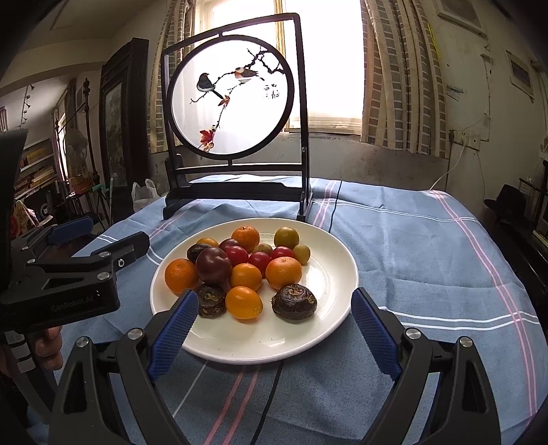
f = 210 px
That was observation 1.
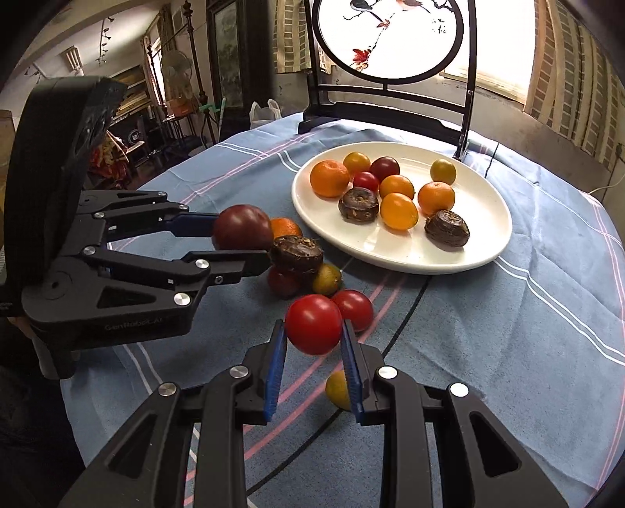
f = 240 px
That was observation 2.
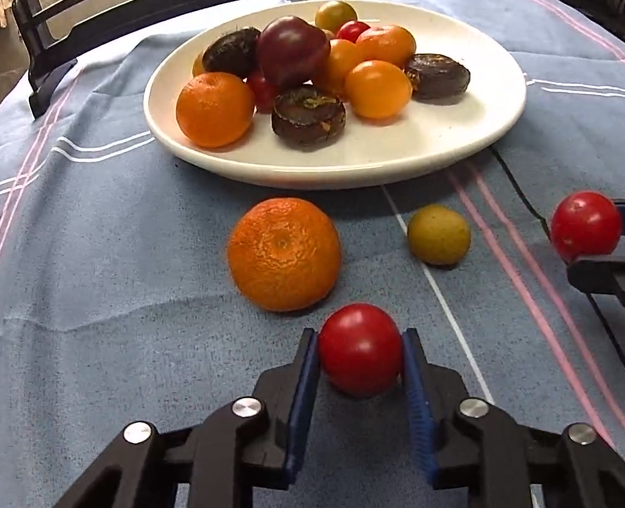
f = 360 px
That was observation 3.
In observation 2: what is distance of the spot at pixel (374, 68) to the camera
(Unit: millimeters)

341 millimetres.

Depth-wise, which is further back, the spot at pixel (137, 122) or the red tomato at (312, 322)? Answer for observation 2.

The spot at pixel (137, 122).

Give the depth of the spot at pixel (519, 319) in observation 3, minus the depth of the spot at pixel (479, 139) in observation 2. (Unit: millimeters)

-287 millimetres.

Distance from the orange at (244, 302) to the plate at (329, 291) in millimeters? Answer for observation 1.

102 millimetres.

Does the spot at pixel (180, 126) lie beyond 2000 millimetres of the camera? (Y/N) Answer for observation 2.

Y.

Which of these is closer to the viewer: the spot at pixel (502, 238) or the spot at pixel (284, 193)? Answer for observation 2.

The spot at pixel (502, 238).

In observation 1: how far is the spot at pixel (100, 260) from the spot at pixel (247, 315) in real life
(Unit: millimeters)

150 millimetres.

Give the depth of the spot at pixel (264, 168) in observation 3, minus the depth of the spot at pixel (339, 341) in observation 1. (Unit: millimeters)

-40 millimetres.

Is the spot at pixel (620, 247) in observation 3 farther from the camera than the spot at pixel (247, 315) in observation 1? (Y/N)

N.

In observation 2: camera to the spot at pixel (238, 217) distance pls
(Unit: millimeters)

139 millimetres.

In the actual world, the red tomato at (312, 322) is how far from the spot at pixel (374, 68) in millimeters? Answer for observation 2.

488 millimetres.

